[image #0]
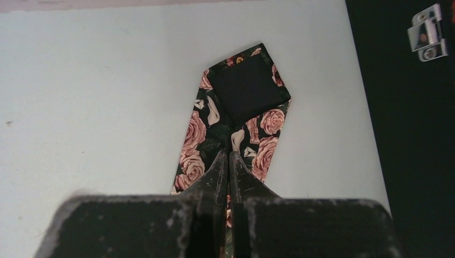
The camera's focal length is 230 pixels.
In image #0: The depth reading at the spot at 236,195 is 8.0 centimeters.
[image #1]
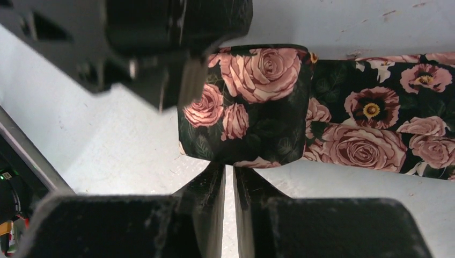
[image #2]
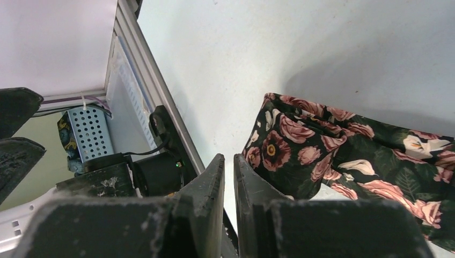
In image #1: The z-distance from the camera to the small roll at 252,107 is 9.1 centimeters.
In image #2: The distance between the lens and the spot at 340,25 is 14.8 centimeters.
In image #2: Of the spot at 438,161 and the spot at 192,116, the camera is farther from the spot at 192,116.
